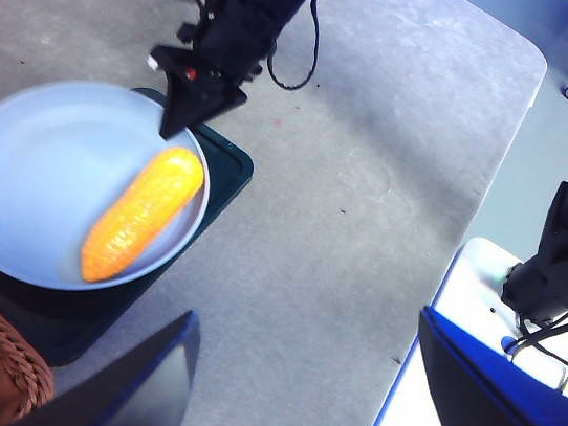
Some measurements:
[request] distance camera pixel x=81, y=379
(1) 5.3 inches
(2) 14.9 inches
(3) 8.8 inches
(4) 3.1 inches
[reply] 2
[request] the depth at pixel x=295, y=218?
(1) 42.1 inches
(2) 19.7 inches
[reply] 2
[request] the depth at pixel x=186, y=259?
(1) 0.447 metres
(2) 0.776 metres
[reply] 1
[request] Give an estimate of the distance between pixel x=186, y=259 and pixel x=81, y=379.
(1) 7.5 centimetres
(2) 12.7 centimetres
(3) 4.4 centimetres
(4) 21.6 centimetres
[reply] 2
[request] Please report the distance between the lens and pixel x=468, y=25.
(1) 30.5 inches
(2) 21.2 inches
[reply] 1
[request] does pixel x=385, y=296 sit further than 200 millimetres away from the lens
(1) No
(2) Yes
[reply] 2
